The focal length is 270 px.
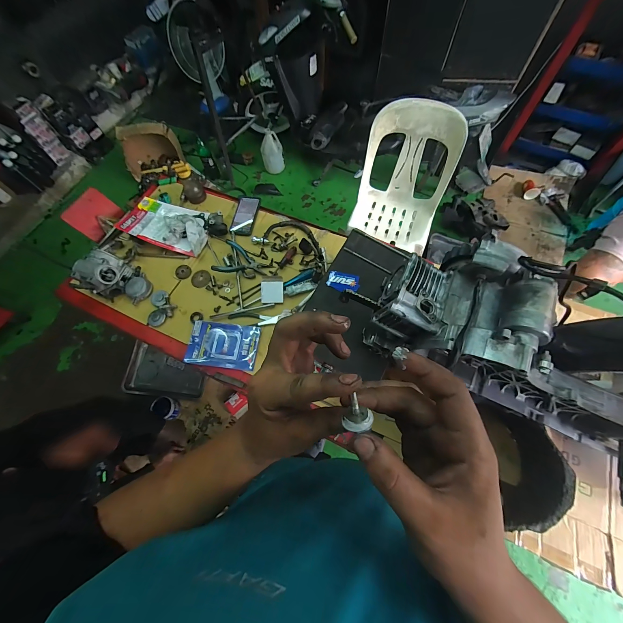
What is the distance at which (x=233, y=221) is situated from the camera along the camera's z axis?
0.975m

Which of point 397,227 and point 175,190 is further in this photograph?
point 397,227

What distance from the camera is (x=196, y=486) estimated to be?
0.263 metres

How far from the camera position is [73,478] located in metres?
0.790

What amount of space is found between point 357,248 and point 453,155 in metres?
0.810

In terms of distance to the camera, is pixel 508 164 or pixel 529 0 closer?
pixel 529 0

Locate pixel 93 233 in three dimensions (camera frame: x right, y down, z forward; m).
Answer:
(-0.799, -0.285, 1.001)

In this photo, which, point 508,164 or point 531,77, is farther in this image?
point 508,164

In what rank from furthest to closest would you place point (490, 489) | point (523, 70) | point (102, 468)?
1. point (523, 70)
2. point (102, 468)
3. point (490, 489)

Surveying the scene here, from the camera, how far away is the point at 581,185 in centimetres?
180.6

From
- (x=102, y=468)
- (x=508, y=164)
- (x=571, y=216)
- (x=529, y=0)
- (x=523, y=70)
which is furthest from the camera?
(x=508, y=164)

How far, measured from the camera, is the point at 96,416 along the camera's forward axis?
1.656 m

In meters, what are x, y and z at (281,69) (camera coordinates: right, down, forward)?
(-0.180, -1.464, 1.647)

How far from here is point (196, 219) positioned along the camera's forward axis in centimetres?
98.0

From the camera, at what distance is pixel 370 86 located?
2.058 meters

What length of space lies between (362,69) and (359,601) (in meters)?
2.705

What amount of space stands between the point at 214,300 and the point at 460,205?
1.649 meters

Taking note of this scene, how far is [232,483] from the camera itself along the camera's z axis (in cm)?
25.2

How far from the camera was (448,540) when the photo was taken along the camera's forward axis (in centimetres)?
15.7

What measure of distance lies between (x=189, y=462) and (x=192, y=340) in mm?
563

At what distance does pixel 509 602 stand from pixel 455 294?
37.3 cm

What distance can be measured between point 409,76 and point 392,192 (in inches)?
36.18

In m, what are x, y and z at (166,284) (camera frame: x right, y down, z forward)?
(-0.475, -0.088, 0.892)
